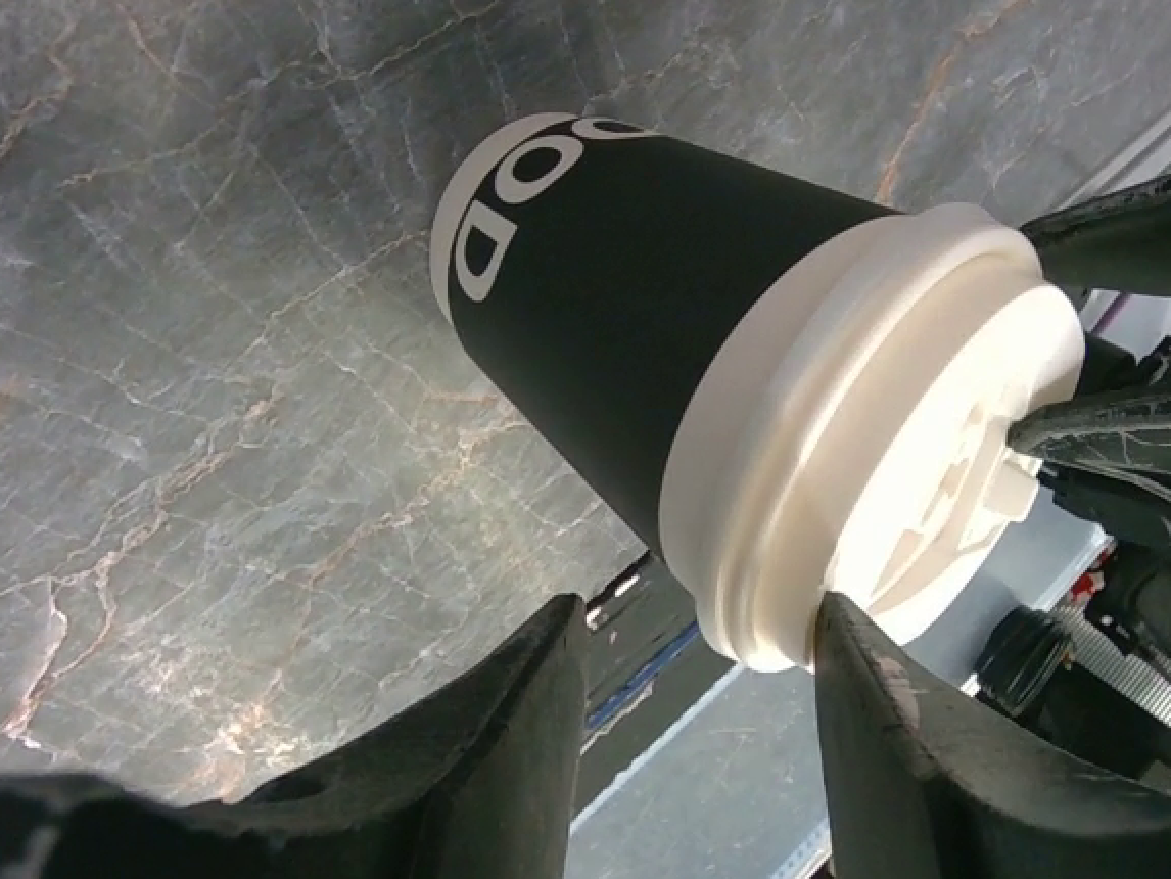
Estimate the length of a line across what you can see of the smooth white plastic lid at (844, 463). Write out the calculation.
Actual size: about 7.7 cm
Edge pixels: (703, 633), (1028, 243)
Size in pixels = sqrt((1028 - 703)^2 + (633 - 243)^2) = 508 px
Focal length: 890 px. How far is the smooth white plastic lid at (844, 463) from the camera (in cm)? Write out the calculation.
Distance from the camera = focal length * actual size / size in pixels = 890 * 7.7 / 508 = 13.5 cm
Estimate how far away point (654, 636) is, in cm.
36.2
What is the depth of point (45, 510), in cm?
16.8
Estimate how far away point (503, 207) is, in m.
0.176
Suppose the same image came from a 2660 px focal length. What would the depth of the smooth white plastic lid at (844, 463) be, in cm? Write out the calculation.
Distance from the camera = focal length * actual size / size in pixels = 2660 * 7.7 / 508 = 40.3 cm
